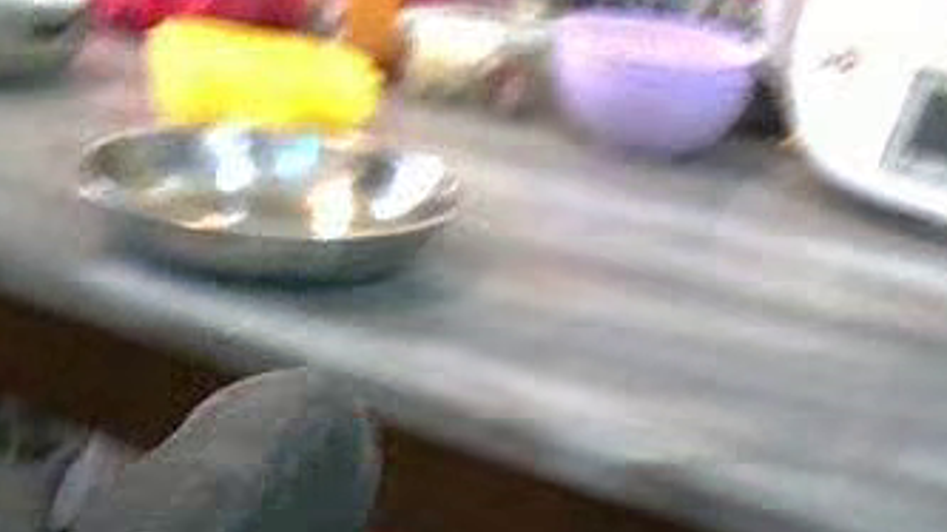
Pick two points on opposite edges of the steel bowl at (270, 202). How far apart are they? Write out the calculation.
True span ≈ 14.3 cm
Edges: (80, 188), (451, 217)
Span in pixels = √((451 - 80)² + (217 - 188)²) = 372 px
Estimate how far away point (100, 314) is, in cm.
44.0
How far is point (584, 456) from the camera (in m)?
0.39
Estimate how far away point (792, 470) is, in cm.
39.3
